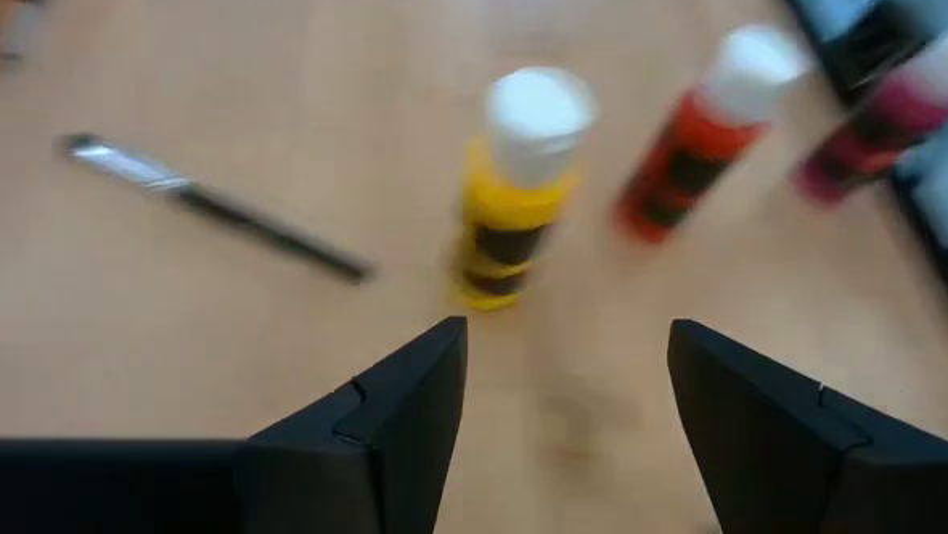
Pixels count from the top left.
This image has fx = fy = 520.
Operator: Suppose the red pot at <699, 124> gets bumped rightward in the photo. Does that move it toward the centre?
Robot: no
Operator: Someone sharing the camera's viewpoint is told to glance toward the red pot at <699, 124>. With 12 o'clock straight ahead, should they glance nearer 3 o'clock or 9 o'clock?
Robot: 3 o'clock
